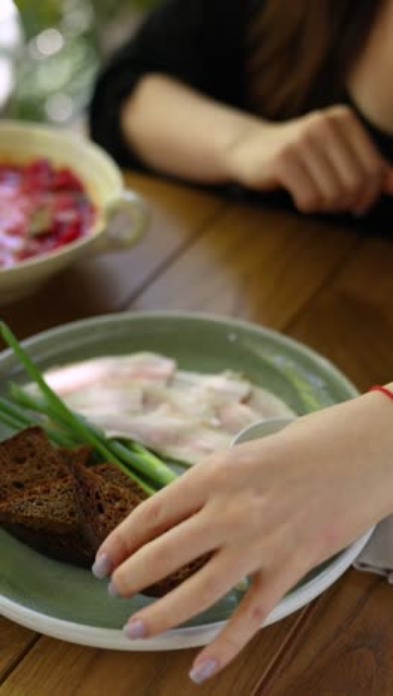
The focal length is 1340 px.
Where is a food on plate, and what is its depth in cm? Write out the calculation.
Location: (164, 403)
Opposite edges: (48, 382), (289, 415)
Apparent span = sqrt((289 - 48)^2 + (415 - 382)^2) = 243 px
True span: about 16.0 cm
Distance from the camera = focal length * true span / apparent span = 1340 * 16.0 / 243 = 88.2 cm
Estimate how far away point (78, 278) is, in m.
1.029
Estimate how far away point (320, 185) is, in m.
1.036
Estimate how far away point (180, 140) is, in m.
1.160
